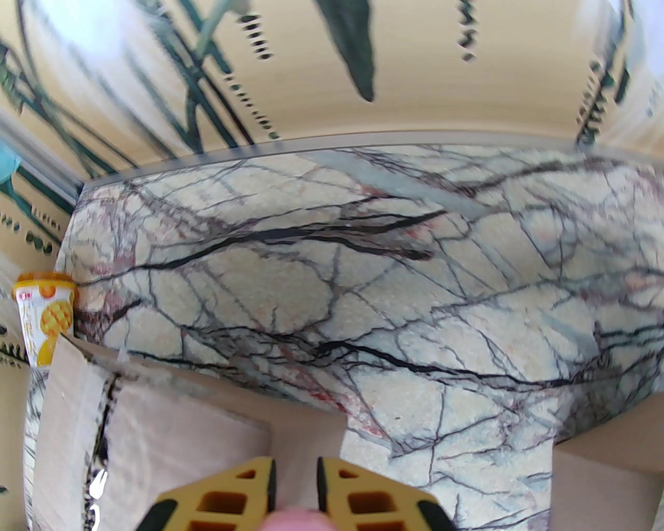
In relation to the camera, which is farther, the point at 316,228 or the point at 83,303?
the point at 83,303

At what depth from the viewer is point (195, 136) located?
0.406 m

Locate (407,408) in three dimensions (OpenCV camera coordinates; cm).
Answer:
(8.2, 10.5, 23.8)

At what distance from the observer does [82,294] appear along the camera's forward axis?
393 millimetres

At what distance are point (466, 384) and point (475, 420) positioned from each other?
30 mm

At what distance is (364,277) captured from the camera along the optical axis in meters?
0.289

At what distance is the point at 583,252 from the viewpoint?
22.9 centimetres

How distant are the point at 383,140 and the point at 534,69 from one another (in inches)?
7.39

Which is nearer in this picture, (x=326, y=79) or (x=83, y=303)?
(x=326, y=79)

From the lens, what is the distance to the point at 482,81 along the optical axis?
260mm

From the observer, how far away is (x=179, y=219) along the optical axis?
381mm

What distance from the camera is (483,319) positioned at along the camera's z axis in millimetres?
244

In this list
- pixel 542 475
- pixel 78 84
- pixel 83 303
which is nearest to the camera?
pixel 542 475

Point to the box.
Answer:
(154, 440)

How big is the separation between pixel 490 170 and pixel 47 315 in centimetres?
50.5

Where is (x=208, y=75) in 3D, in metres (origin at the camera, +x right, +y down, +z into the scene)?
(-0.094, -0.200, 0.311)

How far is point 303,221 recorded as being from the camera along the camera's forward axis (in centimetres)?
32.9

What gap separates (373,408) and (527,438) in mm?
131

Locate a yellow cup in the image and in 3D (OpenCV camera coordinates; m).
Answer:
(44, 321), at (-0.297, 0.061, 0.320)
